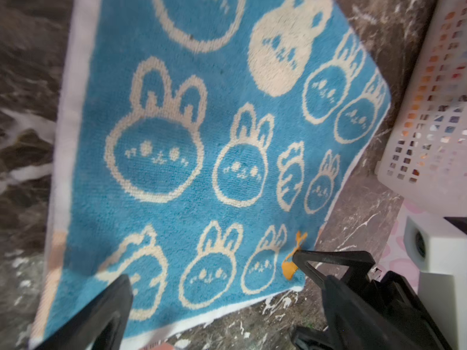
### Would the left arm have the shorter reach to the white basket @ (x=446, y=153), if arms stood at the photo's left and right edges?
No

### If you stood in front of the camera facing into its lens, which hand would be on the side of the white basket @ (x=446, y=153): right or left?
Left

